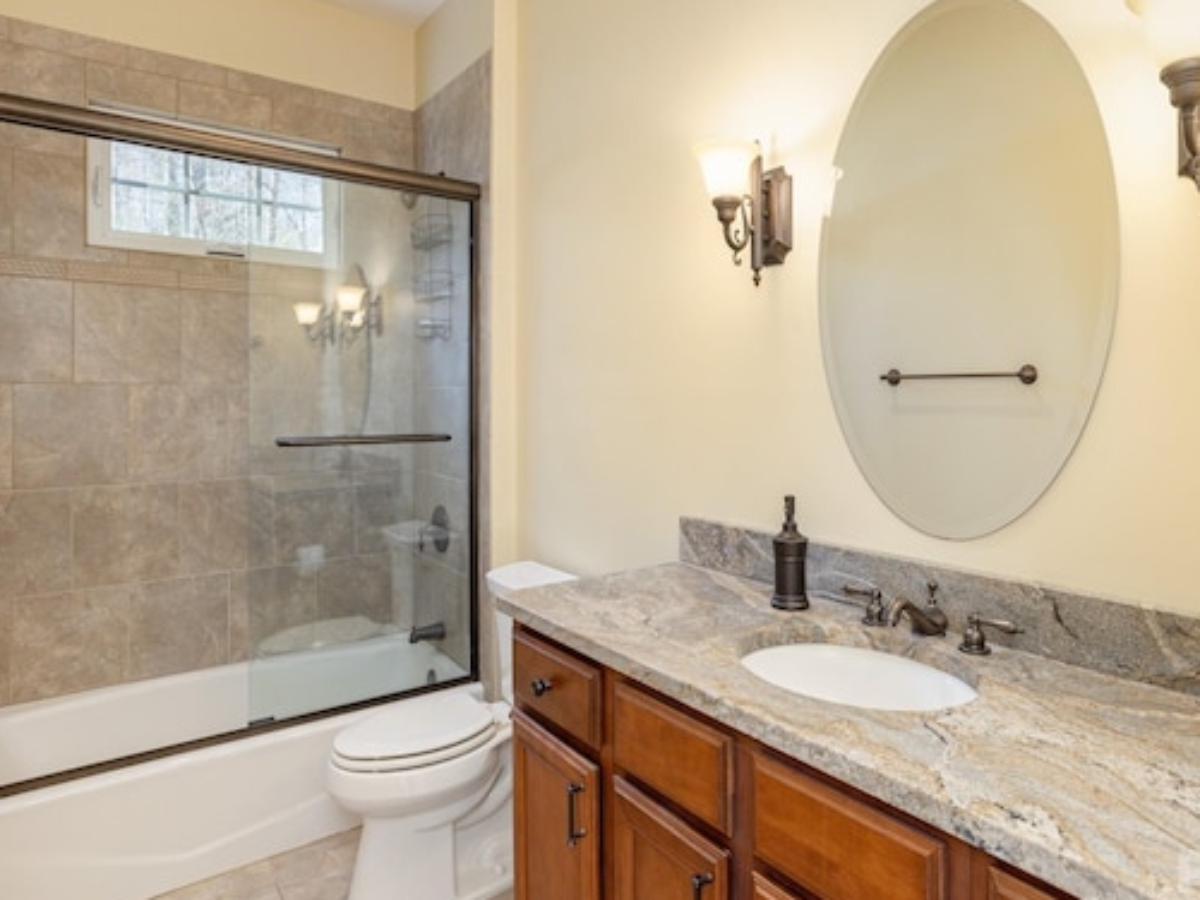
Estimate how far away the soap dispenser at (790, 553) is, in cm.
149.6
